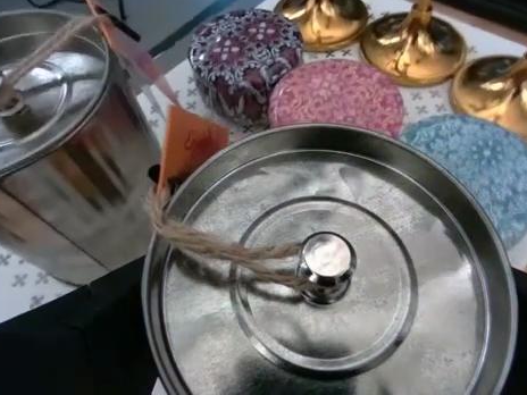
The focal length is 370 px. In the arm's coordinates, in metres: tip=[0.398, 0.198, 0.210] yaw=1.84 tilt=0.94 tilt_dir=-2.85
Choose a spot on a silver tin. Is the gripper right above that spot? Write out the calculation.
Silver tin: at (31, 167)
Spot straight below the gripper: (312, 258)
Offset right in the picture ≈ -0.078 m
Offset up in the picture ≈ 0.017 m
Picture right, in the arm's axes = (cos(yaw), sin(yaw)) = (cos(1.84), sin(1.84)) = (-0.266, 0.964)
Picture up, in the arm's axes = (-sin(yaw), cos(yaw)) = (-0.964, -0.266)
Move = offset right × picture right + offset up × picture up = -0.078 × (-0.266, 0.964) + 0.017 × (-0.964, -0.266) = (0.004, -0.080) m
Target = tip + move = (0.398, 0.198) + (0.004, -0.080) = (0.402, 0.118) m
Distance to move = √(0.004² + (-0.080)²) = 0.080 m
Lined up (within 0.02 m)? 0.080 ≥ 0.02, so no
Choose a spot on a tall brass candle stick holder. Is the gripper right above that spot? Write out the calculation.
Tall brass candle stick holder: at (412, 43)
Spot straight below the gripper: (312, 258)
Offset right in the picture ≈ 0.069 m
Offset up in the picture ≈ 0.154 m
Picture right, in the arm's axes = (cos(yaw), sin(yaw)) = (cos(1.84), sin(1.84)) = (-0.266, 0.964)
Picture up, in the arm's axes = (-sin(yaw), cos(yaw)) = (-0.964, -0.266)
Move = offset right × picture right + offset up × picture up = 0.069 × (-0.266, 0.964) + 0.154 × (-0.964, -0.266) = (-0.167, 0.026) m
Target = tip + move = (0.398, 0.198) + (-0.167, 0.026) = (0.231, 0.224) m
Distance to move = √((-0.167)² + 0.026²) = 0.169 m
Lined up (within 0.02 m)? 0.169 ≥ 0.02, so no
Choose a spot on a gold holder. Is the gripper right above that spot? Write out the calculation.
Gold holder: at (328, 13)
Spot straight below the gripper: (312, 258)
Offset right in the picture ≈ 0.022 m
Offset up in the picture ≈ 0.187 m
Picture right, in the arm's axes = (cos(yaw), sin(yaw)) = (cos(1.84), sin(1.84)) = (-0.266, 0.964)
Picture up, in the arm's axes = (-sin(yaw), cos(yaw)) = (-0.964, -0.266)
Move = offset right × picture right + offset up × picture up = 0.022 × (-0.266, 0.964) + 0.187 × (-0.964, -0.266) = (-0.186, -0.029) m
Target = tip + move = (0.398, 0.198) + (-0.186, -0.029) = (0.212, 0.169) m
Distance to move = √((-0.186)² + (-0.029)²) = 0.188 m
Lined up (within 0.02 m)? 0.188 ≥ 0.02, so no
